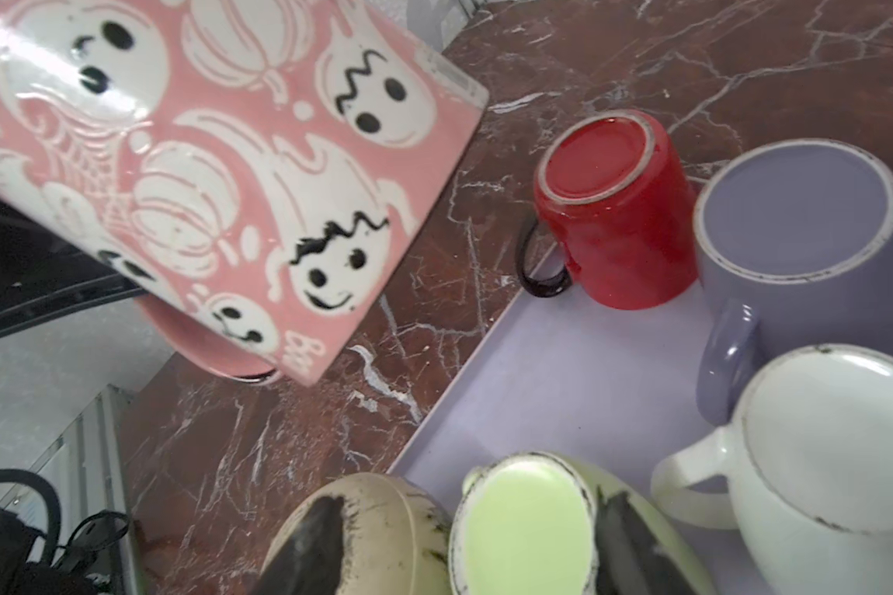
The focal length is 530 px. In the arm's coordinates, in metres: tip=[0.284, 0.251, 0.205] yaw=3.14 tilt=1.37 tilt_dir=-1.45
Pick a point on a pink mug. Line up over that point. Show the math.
Pink mug: pixel (59, 14)
Where the gripper would land: below the image
Offset right in the image ≈ -0.029 m
Offset up in the image ≈ 0.057 m
Image right, in the arm's axes = (cos(yaw), sin(yaw)) = (cos(3.14), sin(3.14)) = (-1.000, 0.002)
Image up, in the arm's axes = (-sin(yaw), cos(yaw)) = (-0.002, -1.000)
Move = offset right × image right + offset up × image up = -0.029 × (-1.000, 0.002) + 0.057 × (-0.002, -1.000) = (0.029, -0.057) m
Goal = tip + move = (0.284, 0.251) + (0.029, -0.057) = (0.313, 0.194) m
Distance to move = √(0.029² + (-0.057)²) = 0.064 m
Lined up to begin with (within 0.02 m)? 0.064 ≥ 0.02, so no
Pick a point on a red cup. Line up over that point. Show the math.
Red cup: pixel (613, 199)
Where the gripper would land: below the image
Offset right in the image ≈ 0.036 m
Offset up in the image ≈ 0.181 m
Image right, in the arm's axes = (cos(yaw), sin(yaw)) = (cos(3.14), sin(3.14)) = (-1.000, 0.002)
Image up, in the arm's axes = (-sin(yaw), cos(yaw)) = (-0.002, -1.000)
Move = offset right × image right + offset up × image up = 0.036 × (-1.000, 0.002) + 0.181 × (-0.002, -1.000) = (-0.036, -0.181) m
Goal = tip + move = (0.284, 0.251) + (-0.036, -0.181) = (0.248, 0.070) m
Distance to move = √((-0.036)² + (-0.181)²) = 0.185 m
Lined up to begin with (within 0.02 m)? 0.185 ≥ 0.02, so no
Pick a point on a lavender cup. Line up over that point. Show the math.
Lavender cup: pixel (804, 227)
Where the gripper would land: below the image
Offset right in the image ≈ 0.102 m
Offset up in the image ≈ 0.118 m
Image right, in the arm's axes = (cos(yaw), sin(yaw)) = (cos(3.14), sin(3.14)) = (-1.000, 0.002)
Image up, in the arm's axes = (-sin(yaw), cos(yaw)) = (-0.002, -1.000)
Move = offset right × image right + offset up × image up = 0.102 × (-1.000, 0.002) + 0.118 × (-0.002, -1.000) = (-0.102, -0.118) m
Goal = tip + move = (0.284, 0.251) + (-0.102, -0.118) = (0.182, 0.133) m
Distance to move = √((-0.102)² + (-0.118)²) = 0.156 m
Lined up to begin with (within 0.02 m)? 0.156 ≥ 0.02, so no
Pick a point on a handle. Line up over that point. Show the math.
Handle: pixel (732, 350)
Where the gripper would land: below the image
Offset right in the image ≈ 0.059 m
Offset up in the image ≈ 0.093 m
Image right, in the arm's axes = (cos(yaw), sin(yaw)) = (cos(3.14), sin(3.14)) = (-1.000, 0.002)
Image up, in the arm's axes = (-sin(yaw), cos(yaw)) = (-0.002, -1.000)
Move = offset right × image right + offset up × image up = 0.059 × (-1.000, 0.002) + 0.093 × (-0.002, -1.000) = (-0.059, -0.093) m
Goal = tip + move = (0.284, 0.251) + (-0.059, -0.093) = (0.225, 0.158) m
Distance to move = √((-0.059)² + (-0.093)²) = 0.110 m
Lined up to begin with (within 0.02 m)? 0.110 ≥ 0.02, so no
